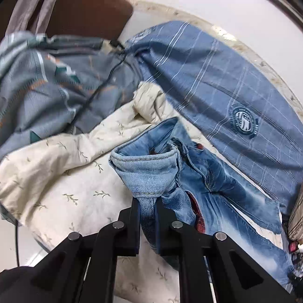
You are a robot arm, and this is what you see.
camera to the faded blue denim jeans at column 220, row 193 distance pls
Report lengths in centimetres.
31.0 cm

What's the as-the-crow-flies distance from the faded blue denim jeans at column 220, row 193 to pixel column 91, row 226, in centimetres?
29.1 cm

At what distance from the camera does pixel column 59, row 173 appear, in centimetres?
17.7 cm

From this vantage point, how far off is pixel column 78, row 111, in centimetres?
23.5 cm

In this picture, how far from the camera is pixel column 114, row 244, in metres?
0.060 m

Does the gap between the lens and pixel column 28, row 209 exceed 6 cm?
yes

